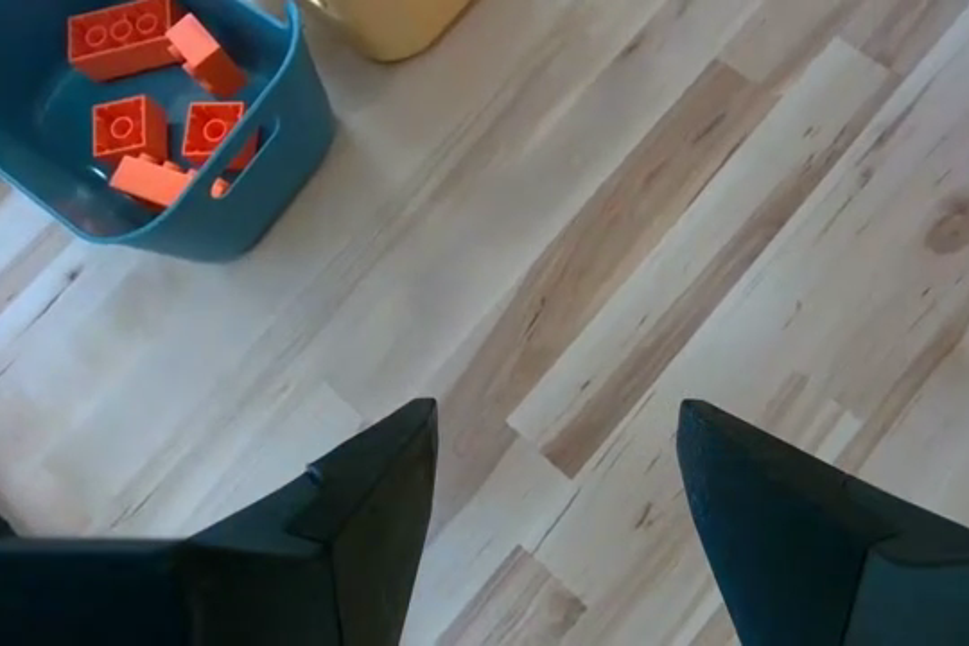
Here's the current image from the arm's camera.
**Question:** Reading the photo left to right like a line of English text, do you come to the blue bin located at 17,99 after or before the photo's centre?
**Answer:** before

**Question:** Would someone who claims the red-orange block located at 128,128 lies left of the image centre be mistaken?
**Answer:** no

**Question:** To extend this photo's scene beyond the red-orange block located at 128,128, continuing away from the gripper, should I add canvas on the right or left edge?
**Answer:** left

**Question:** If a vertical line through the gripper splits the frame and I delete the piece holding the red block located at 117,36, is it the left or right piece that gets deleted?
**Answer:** left

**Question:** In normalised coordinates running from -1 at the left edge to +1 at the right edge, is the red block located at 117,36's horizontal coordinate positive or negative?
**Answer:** negative

